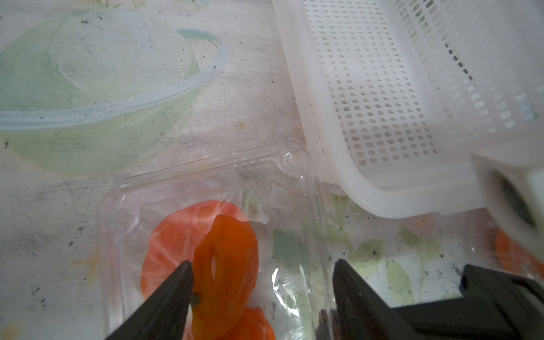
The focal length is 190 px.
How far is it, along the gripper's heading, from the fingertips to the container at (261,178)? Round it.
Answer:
Close to 0.11 metres.
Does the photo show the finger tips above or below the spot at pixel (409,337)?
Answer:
The finger tips appear above the spot at pixel (409,337) in the photo.
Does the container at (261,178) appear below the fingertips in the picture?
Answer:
No.
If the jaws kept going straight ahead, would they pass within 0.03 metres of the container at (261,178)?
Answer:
yes
